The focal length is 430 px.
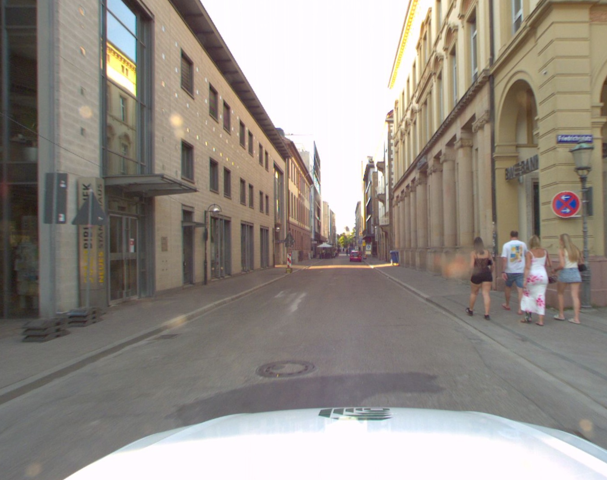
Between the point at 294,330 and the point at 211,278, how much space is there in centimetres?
1410

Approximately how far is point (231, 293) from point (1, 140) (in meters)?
7.82

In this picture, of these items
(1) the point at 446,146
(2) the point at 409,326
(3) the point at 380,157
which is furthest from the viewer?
(3) the point at 380,157

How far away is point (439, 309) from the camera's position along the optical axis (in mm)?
10119

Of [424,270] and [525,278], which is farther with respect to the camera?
[424,270]

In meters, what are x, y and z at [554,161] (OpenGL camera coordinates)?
(5.88, 1.82, -9.57)

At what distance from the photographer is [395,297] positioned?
1292 cm

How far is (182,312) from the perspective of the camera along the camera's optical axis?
1109 cm

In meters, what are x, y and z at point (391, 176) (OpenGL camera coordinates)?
(10.11, 7.05, -48.04)

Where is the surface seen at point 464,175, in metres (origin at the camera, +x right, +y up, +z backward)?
(6.67, 2.63, -17.28)

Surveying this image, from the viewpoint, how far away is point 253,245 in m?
31.1

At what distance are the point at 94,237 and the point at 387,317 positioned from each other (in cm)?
706

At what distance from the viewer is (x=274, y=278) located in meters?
24.0

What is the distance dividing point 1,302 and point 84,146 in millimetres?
4116

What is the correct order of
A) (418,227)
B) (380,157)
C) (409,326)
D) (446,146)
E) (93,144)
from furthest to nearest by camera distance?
(380,157) → (418,227) → (446,146) → (93,144) → (409,326)

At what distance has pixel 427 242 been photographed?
27334 millimetres

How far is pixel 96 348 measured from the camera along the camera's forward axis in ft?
23.9

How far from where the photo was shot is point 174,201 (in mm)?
17131

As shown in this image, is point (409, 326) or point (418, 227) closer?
point (409, 326)

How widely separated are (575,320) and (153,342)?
7659 millimetres

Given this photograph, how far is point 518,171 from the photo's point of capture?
1298cm

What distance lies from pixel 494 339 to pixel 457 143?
12816 millimetres

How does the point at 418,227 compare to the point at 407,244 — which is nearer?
the point at 418,227
